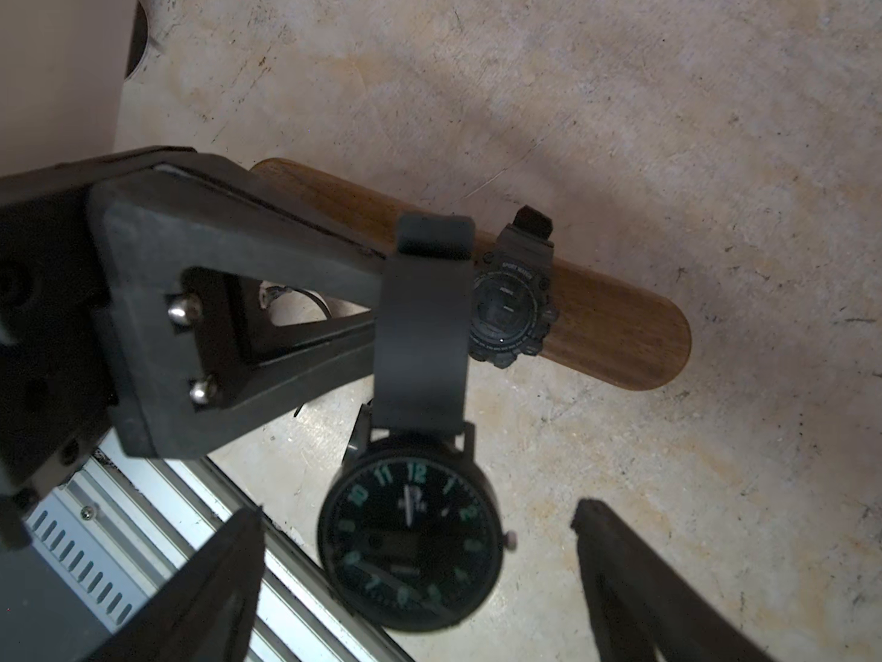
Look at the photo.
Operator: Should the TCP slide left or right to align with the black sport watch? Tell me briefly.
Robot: Right, judging by the image.
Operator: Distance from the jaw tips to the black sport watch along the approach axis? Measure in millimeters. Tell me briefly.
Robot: 112 mm ahead.
